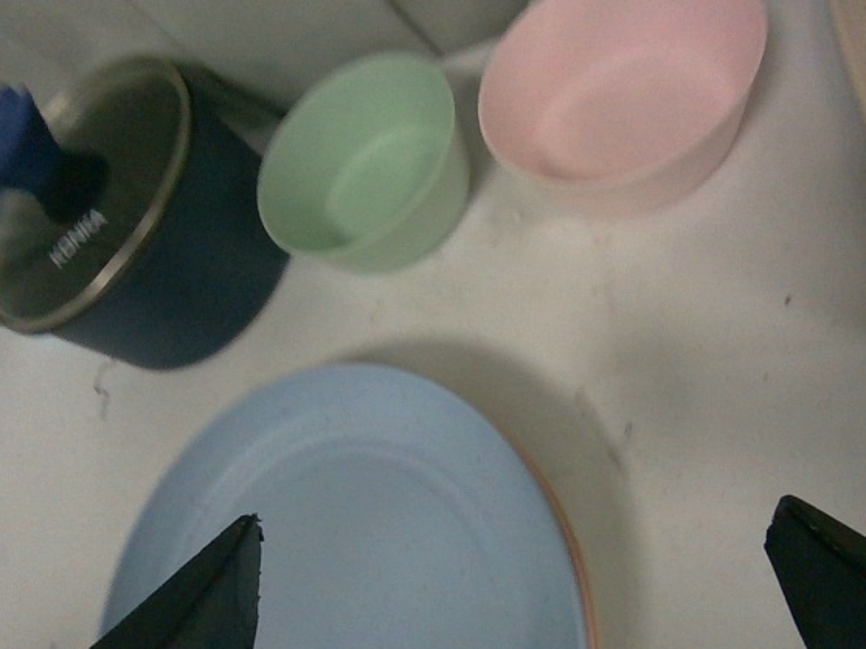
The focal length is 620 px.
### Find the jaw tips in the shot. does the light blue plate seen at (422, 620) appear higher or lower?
Lower.

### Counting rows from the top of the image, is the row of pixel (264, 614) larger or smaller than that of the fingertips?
Larger.

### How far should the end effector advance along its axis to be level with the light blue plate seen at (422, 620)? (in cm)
9.4 cm.

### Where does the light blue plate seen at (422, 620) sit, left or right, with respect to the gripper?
Left.

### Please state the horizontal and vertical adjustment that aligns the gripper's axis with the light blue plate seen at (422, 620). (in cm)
1.5 cm left, 14.3 cm down.

